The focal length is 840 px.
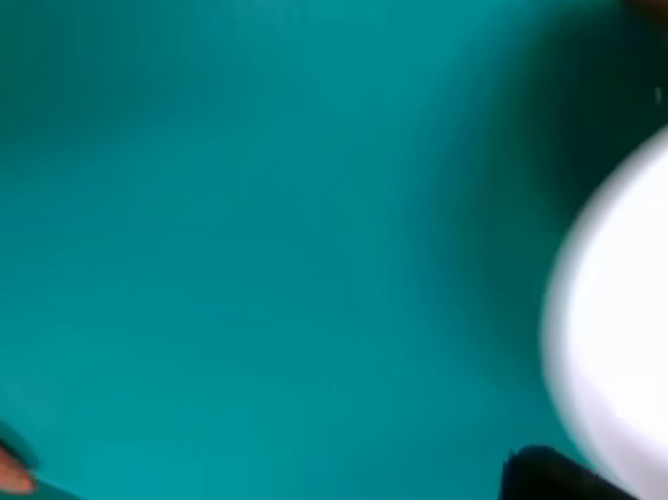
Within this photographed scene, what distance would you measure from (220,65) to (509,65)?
0.112m

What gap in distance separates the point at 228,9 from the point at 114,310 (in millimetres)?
126

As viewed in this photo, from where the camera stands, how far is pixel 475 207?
0.355 m

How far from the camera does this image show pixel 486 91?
1.102ft

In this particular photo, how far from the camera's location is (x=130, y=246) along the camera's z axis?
1.049ft

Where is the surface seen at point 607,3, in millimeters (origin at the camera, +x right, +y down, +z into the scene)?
(98, -91, 325)

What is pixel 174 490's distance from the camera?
0.371 meters

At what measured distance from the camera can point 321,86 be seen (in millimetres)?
316

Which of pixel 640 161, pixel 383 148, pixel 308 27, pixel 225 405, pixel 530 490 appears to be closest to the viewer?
pixel 530 490

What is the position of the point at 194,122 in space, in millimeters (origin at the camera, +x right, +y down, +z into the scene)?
(-52, -47, 307)

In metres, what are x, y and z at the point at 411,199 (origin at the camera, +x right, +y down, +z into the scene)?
(0.029, -0.020, 0.345)

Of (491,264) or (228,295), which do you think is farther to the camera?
(491,264)

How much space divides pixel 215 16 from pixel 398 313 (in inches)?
5.77

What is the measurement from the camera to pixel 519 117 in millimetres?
344

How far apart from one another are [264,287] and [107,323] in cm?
6.5

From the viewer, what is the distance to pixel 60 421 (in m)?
0.342

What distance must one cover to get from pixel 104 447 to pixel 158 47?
0.563ft

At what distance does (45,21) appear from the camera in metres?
0.278

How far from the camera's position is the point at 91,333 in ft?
1.082

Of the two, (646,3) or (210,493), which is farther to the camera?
(210,493)

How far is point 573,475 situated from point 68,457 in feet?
0.982

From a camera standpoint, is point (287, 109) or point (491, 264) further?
point (491, 264)

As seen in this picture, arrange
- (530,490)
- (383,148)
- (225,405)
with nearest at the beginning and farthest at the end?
(530,490) → (383,148) → (225,405)
